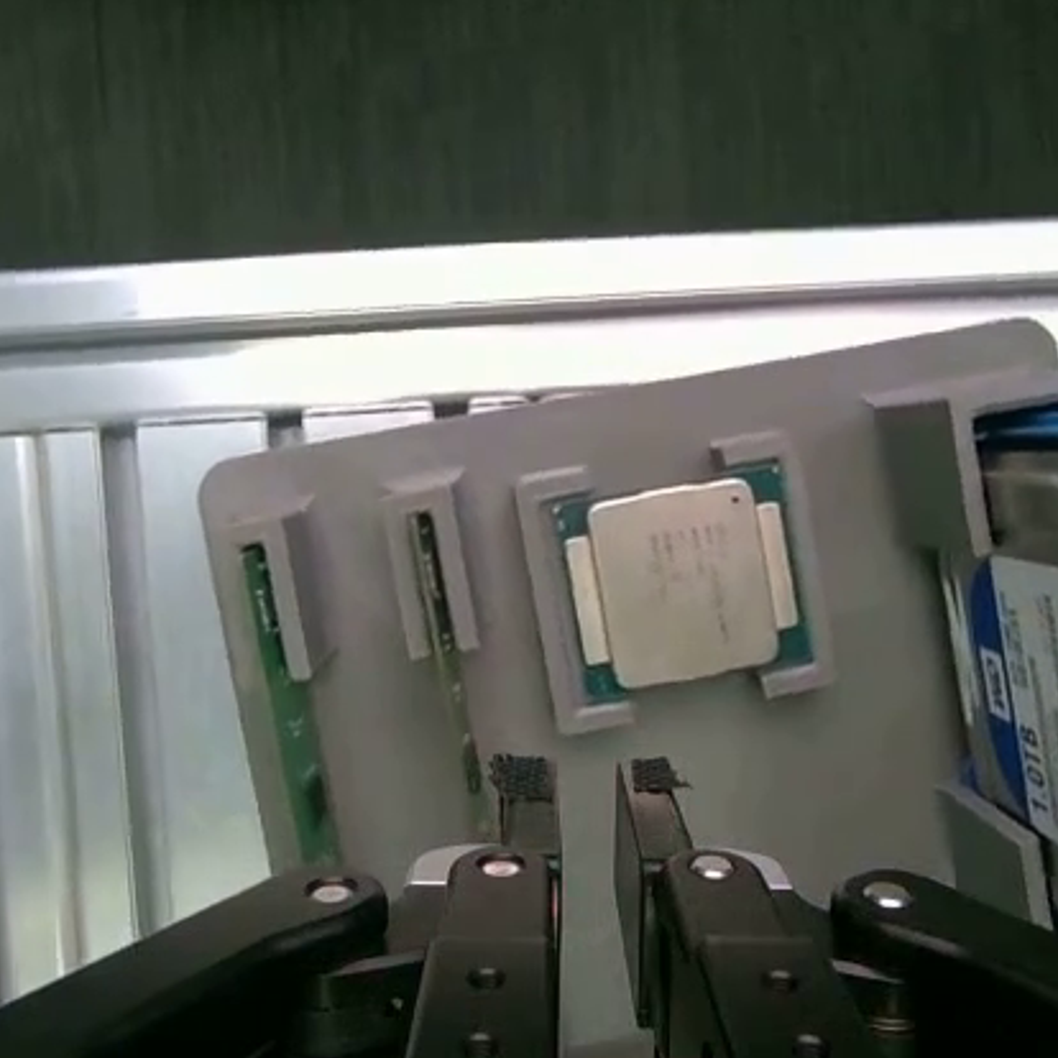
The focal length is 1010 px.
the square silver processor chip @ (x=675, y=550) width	3.7 cm.
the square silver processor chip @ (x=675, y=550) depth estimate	22.4 cm.
